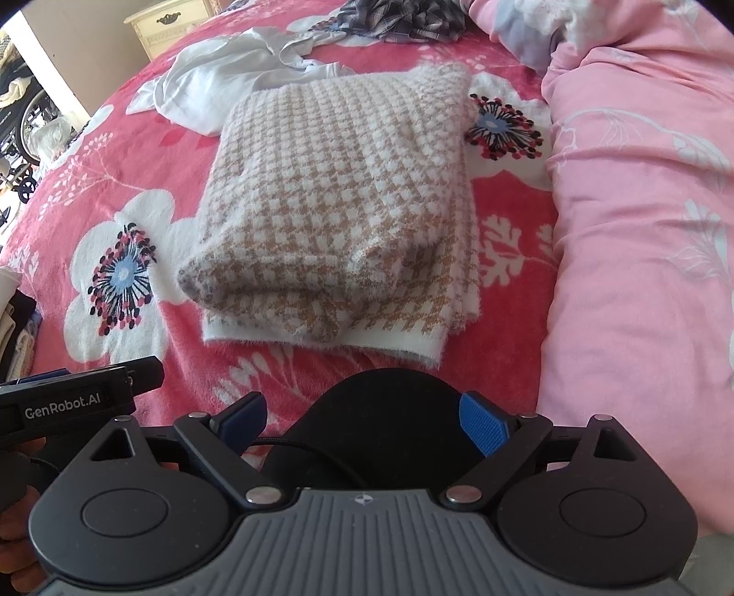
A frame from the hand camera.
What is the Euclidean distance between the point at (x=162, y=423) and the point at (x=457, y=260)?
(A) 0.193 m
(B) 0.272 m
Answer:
B
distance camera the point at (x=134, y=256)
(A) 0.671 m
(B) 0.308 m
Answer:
B
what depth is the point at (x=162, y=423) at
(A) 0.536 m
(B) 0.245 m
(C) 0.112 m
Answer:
B
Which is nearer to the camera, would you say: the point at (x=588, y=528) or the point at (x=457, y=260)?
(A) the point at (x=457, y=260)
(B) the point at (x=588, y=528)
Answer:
B
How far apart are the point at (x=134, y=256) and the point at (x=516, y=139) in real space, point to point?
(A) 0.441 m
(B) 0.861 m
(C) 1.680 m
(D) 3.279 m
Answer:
A
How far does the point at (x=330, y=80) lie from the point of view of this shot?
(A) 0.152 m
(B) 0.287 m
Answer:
B
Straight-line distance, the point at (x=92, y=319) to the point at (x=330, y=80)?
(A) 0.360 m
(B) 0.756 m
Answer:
A
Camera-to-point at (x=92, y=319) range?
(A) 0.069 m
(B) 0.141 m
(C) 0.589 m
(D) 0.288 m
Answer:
D
